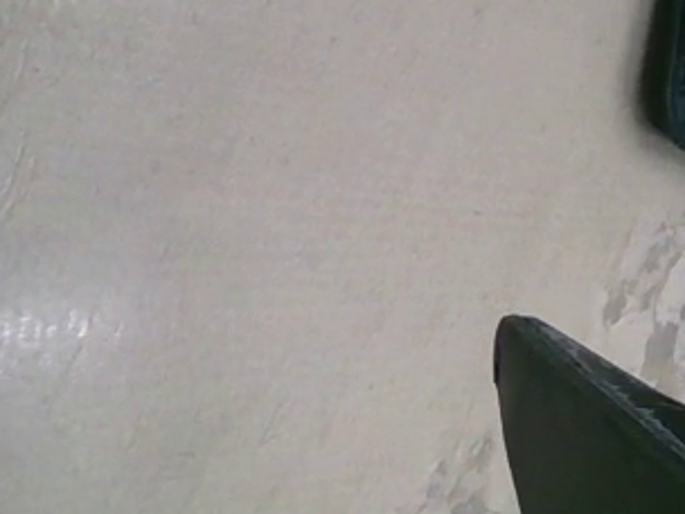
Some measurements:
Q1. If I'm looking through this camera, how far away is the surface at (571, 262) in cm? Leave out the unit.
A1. 37.7

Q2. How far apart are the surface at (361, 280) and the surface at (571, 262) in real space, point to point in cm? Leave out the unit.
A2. 10.8

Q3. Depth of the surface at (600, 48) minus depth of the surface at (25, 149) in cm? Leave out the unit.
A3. 14.0

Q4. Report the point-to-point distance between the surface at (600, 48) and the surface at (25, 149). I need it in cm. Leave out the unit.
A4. 22.6

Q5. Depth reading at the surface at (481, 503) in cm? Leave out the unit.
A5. 37.3

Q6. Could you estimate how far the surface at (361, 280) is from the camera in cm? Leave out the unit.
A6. 30.4

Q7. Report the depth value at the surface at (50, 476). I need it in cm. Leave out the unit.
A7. 24.6

